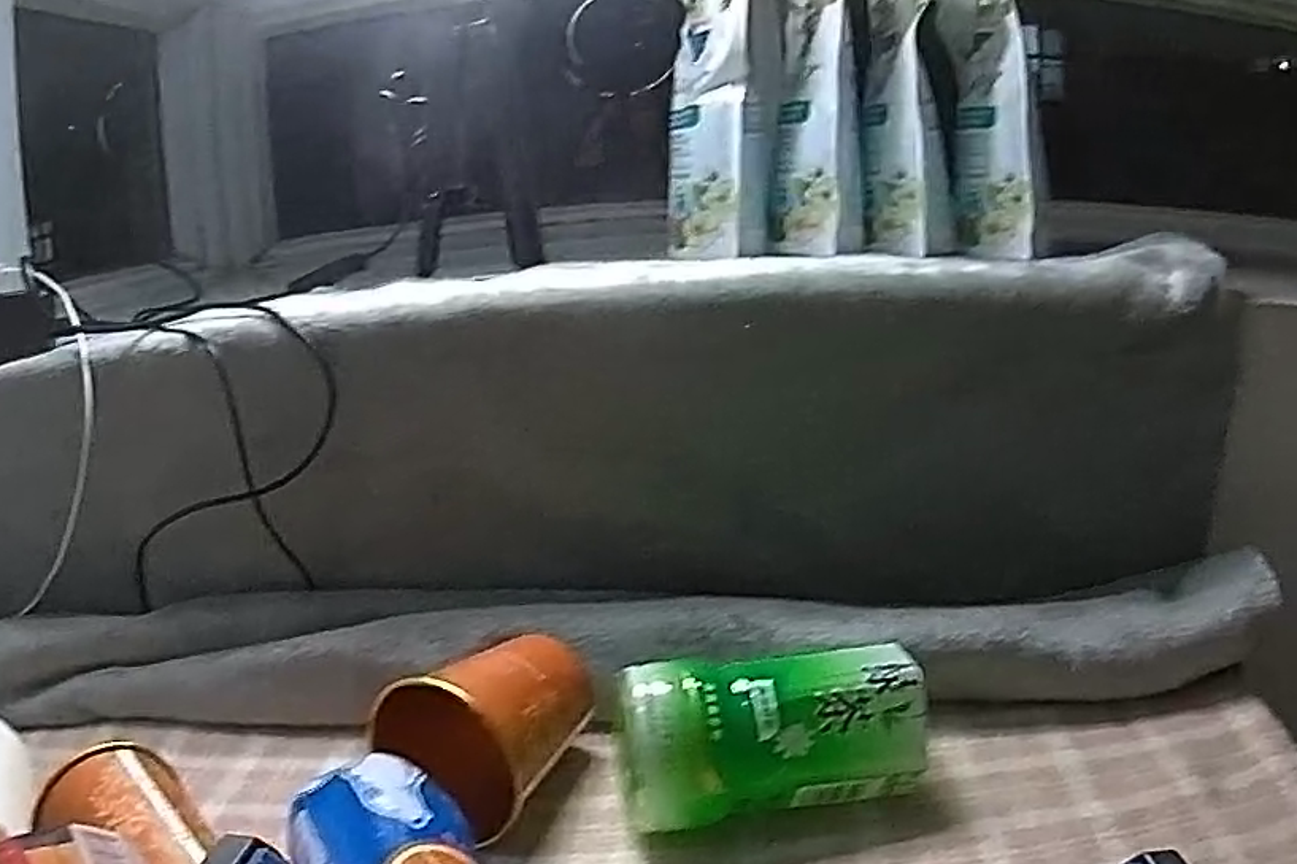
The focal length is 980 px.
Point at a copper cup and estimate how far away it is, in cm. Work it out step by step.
Pixel: (494, 713)
Edge pixels: (441, 669), (551, 768)
Span in the image = √((551 − 441)² + (768 − 669)²) = 148 px
Physical span ≈ 5.8 cm
Depth = focal length × physical span ÷ span in the image = 980 × 5.8 ÷ 148 = 38.4 cm
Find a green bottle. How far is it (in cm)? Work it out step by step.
Pixel: (785, 728)
Edge pixels: (621, 752), (927, 711)
Span in the image = √((927 − 621)² + (752 − 711)²) = 309 px
Physical span ≈ 11.9 cm
Depth = focal length × physical span ÷ span in the image = 980 × 11.9 ÷ 309 = 37.7 cm
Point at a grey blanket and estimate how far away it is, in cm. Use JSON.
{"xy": [283, 656], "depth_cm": 45.5}
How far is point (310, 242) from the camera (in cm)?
119.1
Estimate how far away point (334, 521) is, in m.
0.476
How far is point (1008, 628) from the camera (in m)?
0.431
